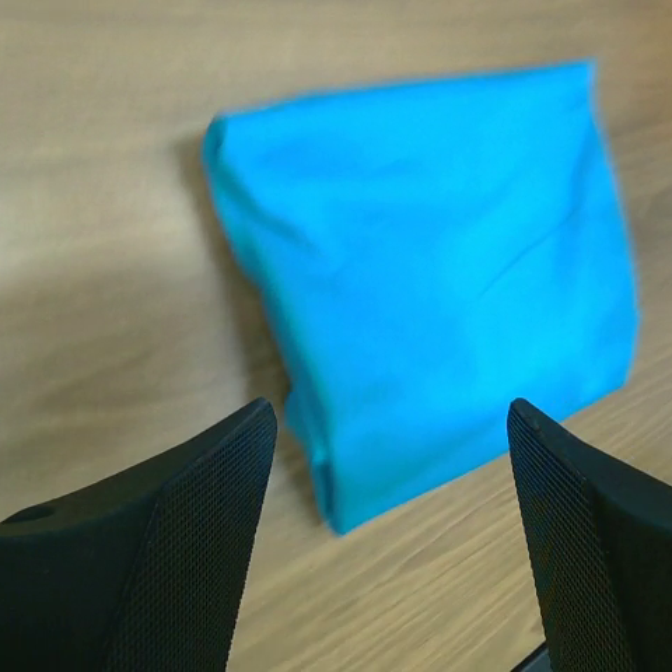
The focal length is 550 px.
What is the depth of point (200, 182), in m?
0.211
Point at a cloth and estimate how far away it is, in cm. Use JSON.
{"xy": [427, 230], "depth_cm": 24.6}
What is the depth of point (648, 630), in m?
0.063
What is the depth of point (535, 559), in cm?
11.8
